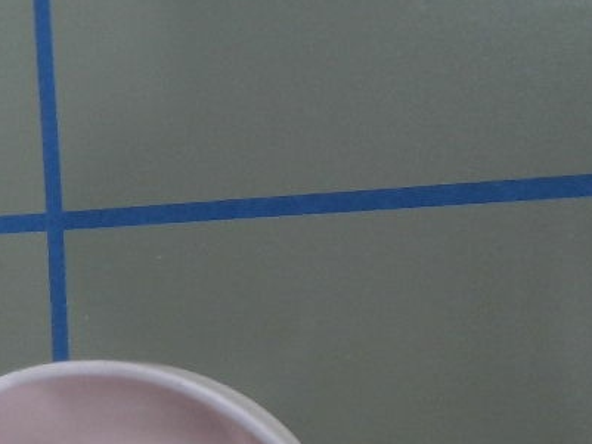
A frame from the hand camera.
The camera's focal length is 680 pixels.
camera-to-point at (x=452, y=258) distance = 318 mm
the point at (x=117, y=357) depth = 360 mm
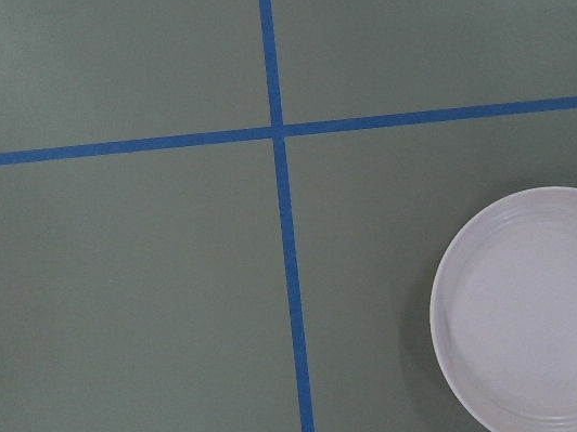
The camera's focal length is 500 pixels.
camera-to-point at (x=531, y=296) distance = 396 mm
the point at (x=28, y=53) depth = 437 mm
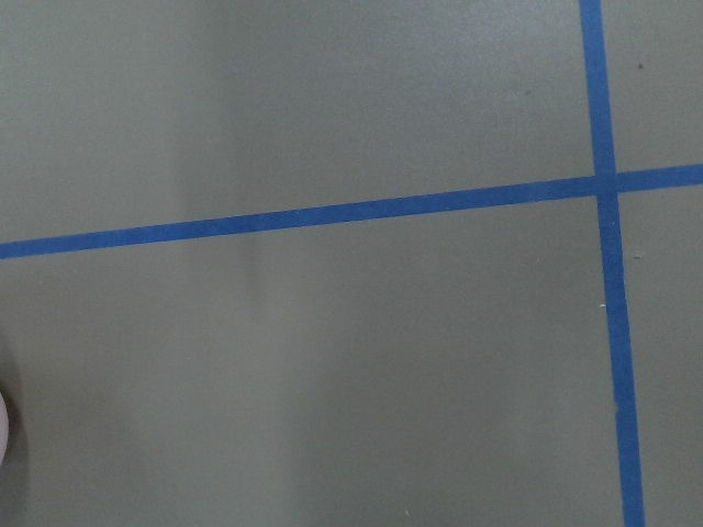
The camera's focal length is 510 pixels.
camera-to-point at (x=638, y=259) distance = 257 mm
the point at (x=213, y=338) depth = 298 mm
